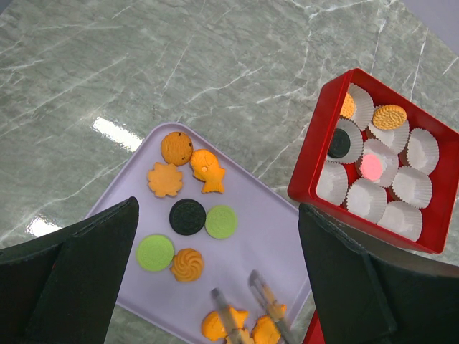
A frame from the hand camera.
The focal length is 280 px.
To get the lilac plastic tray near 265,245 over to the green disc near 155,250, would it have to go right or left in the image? Left
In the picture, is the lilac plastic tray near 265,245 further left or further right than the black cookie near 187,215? Right
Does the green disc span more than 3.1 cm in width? Yes
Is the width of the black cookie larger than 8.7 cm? No
